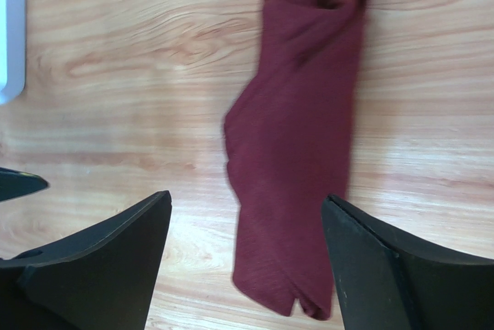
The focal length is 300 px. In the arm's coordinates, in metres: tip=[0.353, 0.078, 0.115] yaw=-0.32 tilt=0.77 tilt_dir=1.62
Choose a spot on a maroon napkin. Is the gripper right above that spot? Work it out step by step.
Maroon napkin: at (288, 118)
Going straight down, the gripper lands at: (276, 173)
Error right in the image ≈ 0.010 m
Error up in the image ≈ 0.038 m
Image right, in the arm's axes = (cos(yaw), sin(yaw)) = (cos(-0.32), sin(-0.32)) = (0.949, -0.315)
Image up, in the arm's axes = (-sin(yaw), cos(yaw)) = (0.315, 0.949)
Move = error right × image right + error up × image up = 0.010 × (0.949, -0.315) + 0.038 × (0.315, 0.949) = (0.021, 0.033) m
New position = tip + move = (0.353, 0.078) + (0.021, 0.033) = (0.374, 0.111) m
Length of the move = √(0.021² + 0.033²) = 0.039 m
Lined up (within 0.02 m)? 0.039 ≥ 0.02, so no
